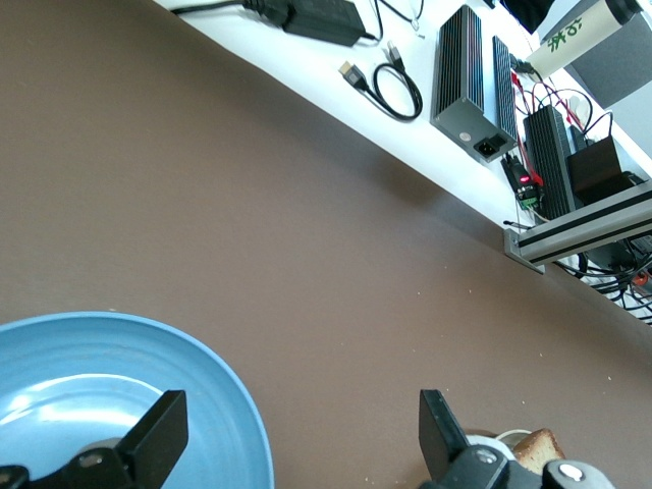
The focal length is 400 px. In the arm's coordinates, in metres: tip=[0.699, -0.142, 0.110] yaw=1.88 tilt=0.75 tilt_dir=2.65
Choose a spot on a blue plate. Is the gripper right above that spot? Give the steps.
Blue plate: at (83, 374)
Going straight down, the gripper lands at: (226, 405)
Error right in the picture ≈ -0.078 m
Error up in the picture ≈ 0.015 m
Picture right, in the arm's axes = (cos(yaw), sin(yaw)) = (cos(1.88), sin(1.88)) = (-0.304, 0.953)
Picture up, in the arm's axes = (-sin(yaw), cos(yaw)) = (-0.953, -0.304)
Move = error right · picture right + error up · picture up = -0.078 · (-0.304, 0.953) + 0.015 · (-0.953, -0.304) = (0.009, -0.079) m
Target = tip + move = (0.699, -0.142) + (0.009, -0.079) = (0.708, -0.221) m
Length of the move = √(0.009² + (-0.079)²) = 0.080 m
Lined up (within 0.02 m)? 0.080 ≥ 0.02, so no
